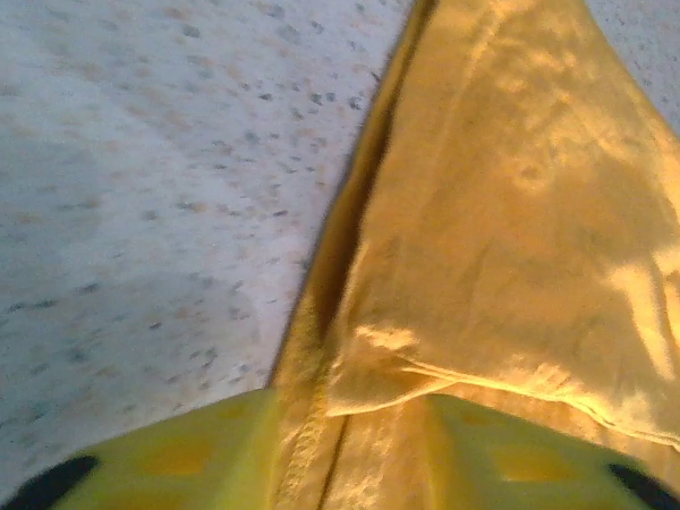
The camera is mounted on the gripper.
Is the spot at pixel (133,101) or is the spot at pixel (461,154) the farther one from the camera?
The spot at pixel (461,154).
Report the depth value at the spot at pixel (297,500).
About 12.6 cm.
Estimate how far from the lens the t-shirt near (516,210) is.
About 15.7 cm.
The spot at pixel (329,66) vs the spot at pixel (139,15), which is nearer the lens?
The spot at pixel (139,15).
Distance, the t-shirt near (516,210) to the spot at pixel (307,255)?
About 8.3 cm.
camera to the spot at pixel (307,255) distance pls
About 12.0 cm.
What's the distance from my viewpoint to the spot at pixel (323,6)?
About 11.4 cm.
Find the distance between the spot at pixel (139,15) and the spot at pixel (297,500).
About 12.8 cm.
